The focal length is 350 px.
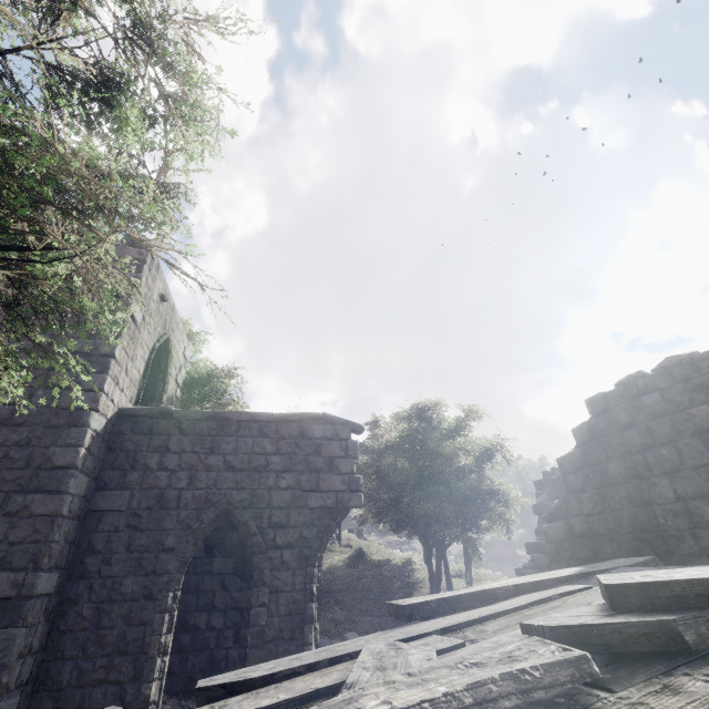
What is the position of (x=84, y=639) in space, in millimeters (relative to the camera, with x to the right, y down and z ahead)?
(-5009, 5296, 6582)

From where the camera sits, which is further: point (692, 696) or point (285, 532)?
point (285, 532)

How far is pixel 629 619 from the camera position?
1612mm

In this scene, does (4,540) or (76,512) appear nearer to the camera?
(4,540)

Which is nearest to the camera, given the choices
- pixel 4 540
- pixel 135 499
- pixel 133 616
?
pixel 4 540

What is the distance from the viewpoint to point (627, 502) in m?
6.53

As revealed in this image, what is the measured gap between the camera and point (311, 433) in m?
9.38

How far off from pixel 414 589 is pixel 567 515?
1600 centimetres

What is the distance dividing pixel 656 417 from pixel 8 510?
457 inches

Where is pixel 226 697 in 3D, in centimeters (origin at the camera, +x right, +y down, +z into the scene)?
(-81, 216, 223)

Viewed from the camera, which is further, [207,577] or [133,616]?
[207,577]

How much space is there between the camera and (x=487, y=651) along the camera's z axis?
62.4 inches

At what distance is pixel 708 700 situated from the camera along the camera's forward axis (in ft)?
3.82

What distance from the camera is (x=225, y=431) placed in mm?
8930

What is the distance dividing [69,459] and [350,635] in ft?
28.8

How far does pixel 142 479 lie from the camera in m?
8.04

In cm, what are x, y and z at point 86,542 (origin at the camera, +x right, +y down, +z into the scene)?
(-550, 386, 728)

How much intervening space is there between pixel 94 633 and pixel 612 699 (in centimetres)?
886

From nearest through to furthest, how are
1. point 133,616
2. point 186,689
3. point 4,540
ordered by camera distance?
point 4,540 < point 133,616 < point 186,689

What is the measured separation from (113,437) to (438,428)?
15.2 metres

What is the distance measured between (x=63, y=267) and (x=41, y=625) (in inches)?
302

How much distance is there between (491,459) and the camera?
716 inches

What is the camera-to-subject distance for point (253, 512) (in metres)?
8.19
